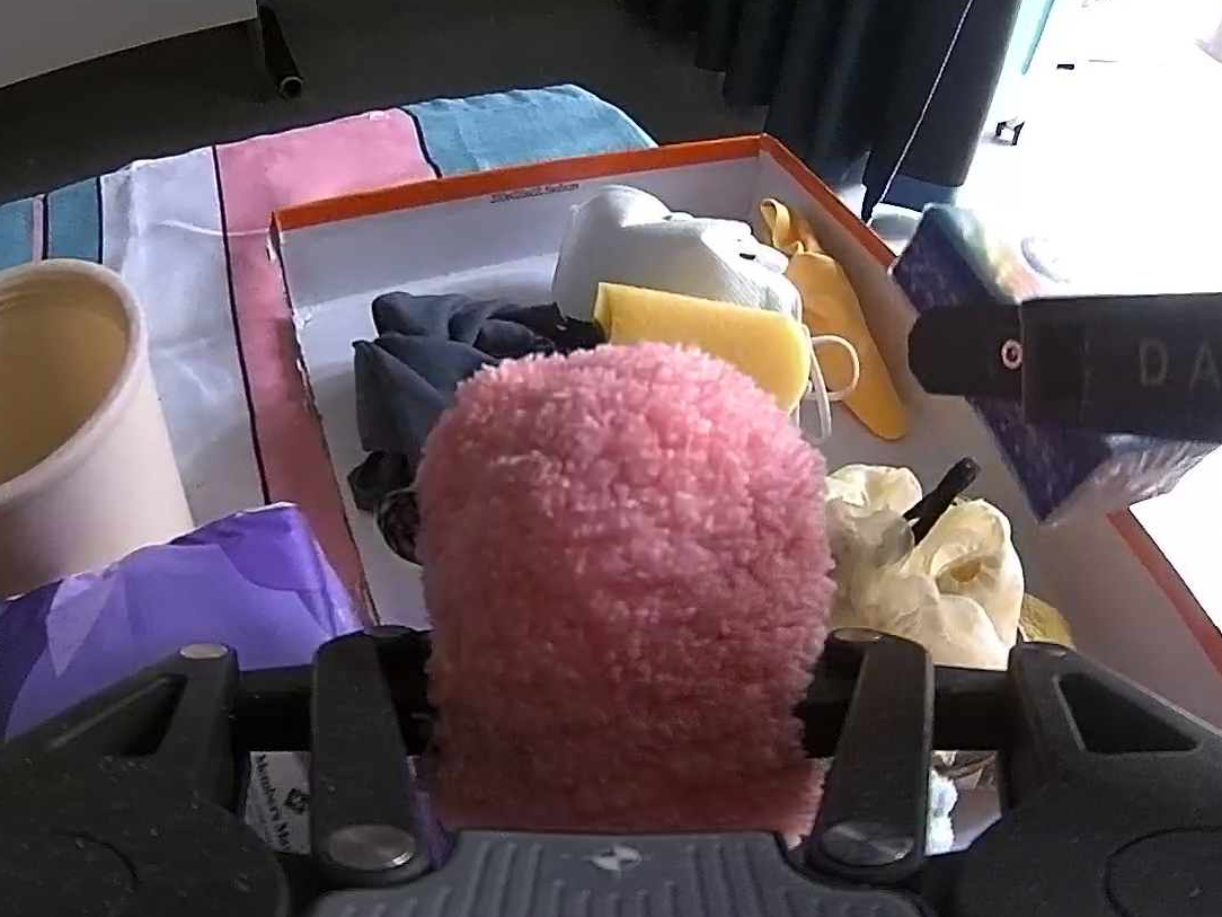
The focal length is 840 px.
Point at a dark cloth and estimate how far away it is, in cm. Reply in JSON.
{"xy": [424, 356], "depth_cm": 25.9}
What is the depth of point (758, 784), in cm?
9.2
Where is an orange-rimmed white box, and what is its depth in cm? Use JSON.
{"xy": [514, 176], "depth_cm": 33.2}
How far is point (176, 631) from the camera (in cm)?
15.7
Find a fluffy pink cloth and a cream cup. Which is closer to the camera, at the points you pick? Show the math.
Fluffy pink cloth: at (621, 571), depth ≈ 9.2 cm
Cream cup: at (18, 424), depth ≈ 19.6 cm
Depths: 9.2 < 19.6
Answer: fluffy pink cloth
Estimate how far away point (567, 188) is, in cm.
34.4
